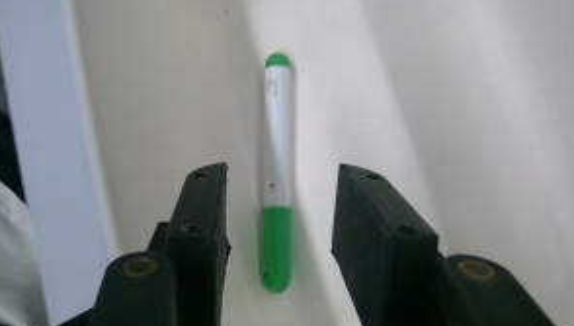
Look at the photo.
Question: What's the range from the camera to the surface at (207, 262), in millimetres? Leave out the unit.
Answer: 72

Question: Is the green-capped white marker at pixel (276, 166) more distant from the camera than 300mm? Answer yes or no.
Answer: no

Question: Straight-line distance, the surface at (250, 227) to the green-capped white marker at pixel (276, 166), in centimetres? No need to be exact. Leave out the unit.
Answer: 4

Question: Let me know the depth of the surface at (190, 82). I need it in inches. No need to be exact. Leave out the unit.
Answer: 9

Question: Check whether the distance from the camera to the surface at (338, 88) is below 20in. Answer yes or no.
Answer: yes

